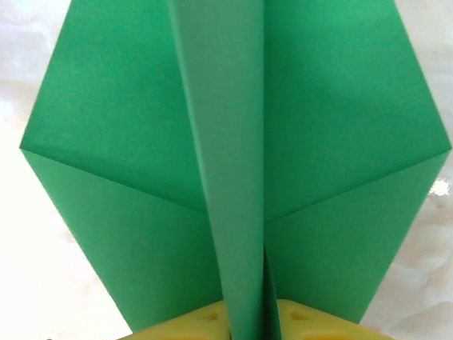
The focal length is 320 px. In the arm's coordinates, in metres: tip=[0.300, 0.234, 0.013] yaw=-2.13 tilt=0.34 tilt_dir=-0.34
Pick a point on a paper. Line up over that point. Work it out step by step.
Paper: pixel (172, 199)
Going straight down, the gripper lands at: (256, 314)
Error right in the picture ≈ -0.022 m
Error up in the picture ≈ 0.035 m
Picture right, in the arm's axes = (cos(yaw), sin(yaw)) = (cos(-2.13), sin(-2.13)) = (-0.531, -0.848)
Picture up, in the arm's axes = (-sin(yaw), cos(yaw)) = (0.848, -0.531)
Move = error right · picture right + error up · picture up = -0.022 · (-0.531, -0.848) + 0.035 · (0.848, -0.531) = (0.041, 0.000) m
Target = tip + move = (0.300, 0.234) + (0.041, 0.000) = (0.341, 0.234) m
Distance to move = √(0.041² + 0.000²) = 0.041 m
Lined up already (within 0.02 m)? 0.041 ≥ 0.02, so no
